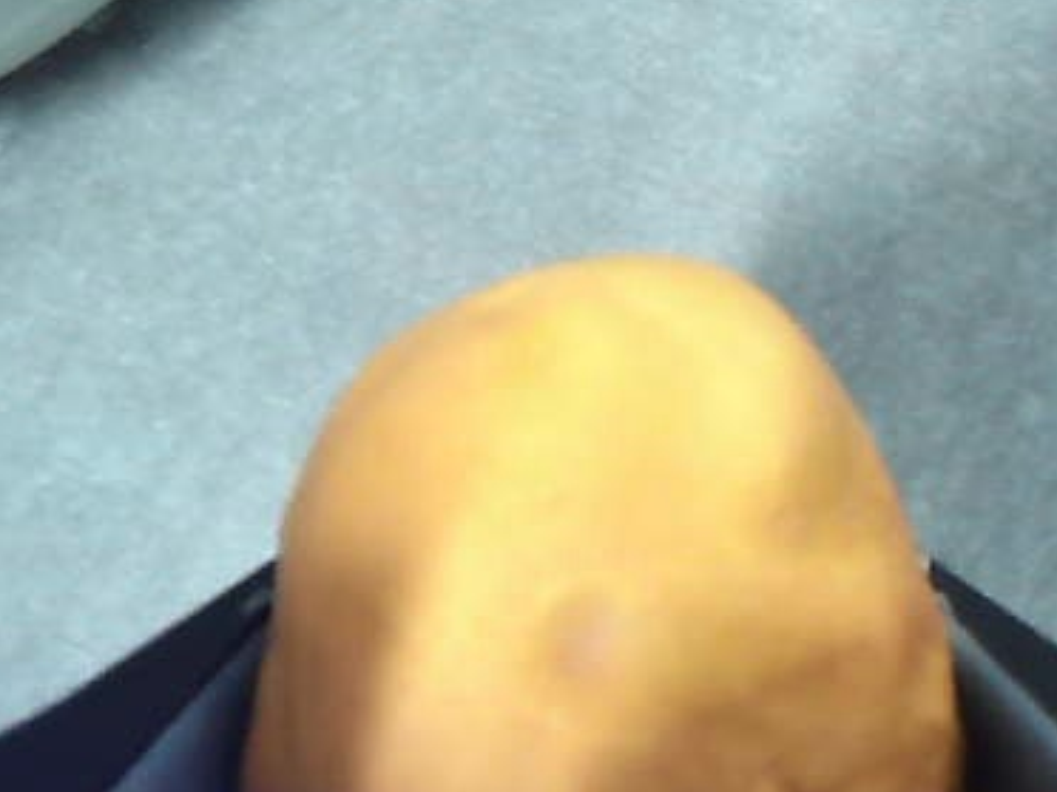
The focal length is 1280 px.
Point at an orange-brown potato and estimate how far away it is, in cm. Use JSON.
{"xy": [609, 642], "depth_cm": 8.3}
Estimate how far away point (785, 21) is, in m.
0.23
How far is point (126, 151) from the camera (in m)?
0.23
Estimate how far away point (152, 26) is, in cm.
23.4
